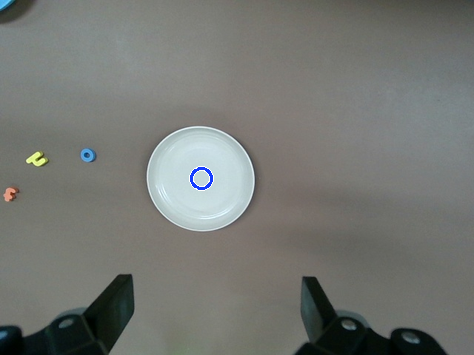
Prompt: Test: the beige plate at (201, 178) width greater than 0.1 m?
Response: Yes

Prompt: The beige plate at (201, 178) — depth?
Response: 0.549 m

